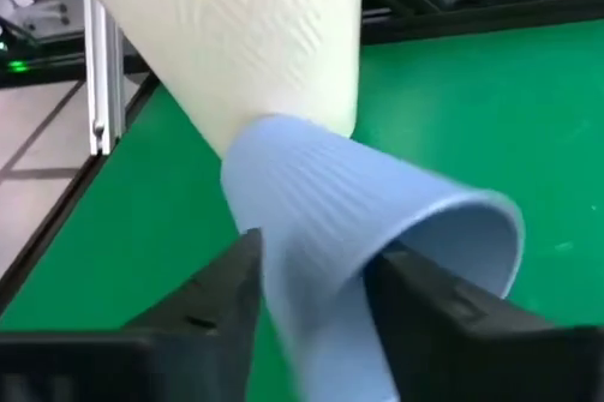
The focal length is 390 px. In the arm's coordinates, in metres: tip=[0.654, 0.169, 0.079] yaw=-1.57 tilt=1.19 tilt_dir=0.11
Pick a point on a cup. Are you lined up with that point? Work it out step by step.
Cup: pixel (358, 221)
Going straight down, the gripper lands at: (322, 251)
Gap right in the picture ≈ 0.012 m
Gap up in the picture ≈ -0.003 m
Picture right, in the arm's axes = (cos(yaw), sin(yaw)) = (cos(-1.57), sin(-1.57)) = (0.001, -1.000)
Picture up, in the arm's axes = (-sin(yaw), cos(yaw)) = (1.000, 0.001)
Move = gap right · picture right + gap up · picture up = 0.012 · (0.001, -1.000) + (-0.003) · (1.000, 0.001) = (-0.003, -0.012) m
Goal = tip + move = (0.654, 0.169) + (-0.003, -0.012) = (0.651, 0.157) m
Distance to move = √((-0.003)² + (-0.012)²) = 0.012 m
Lined up (within 0.02 m)? 0.012 < 0.02, so yes
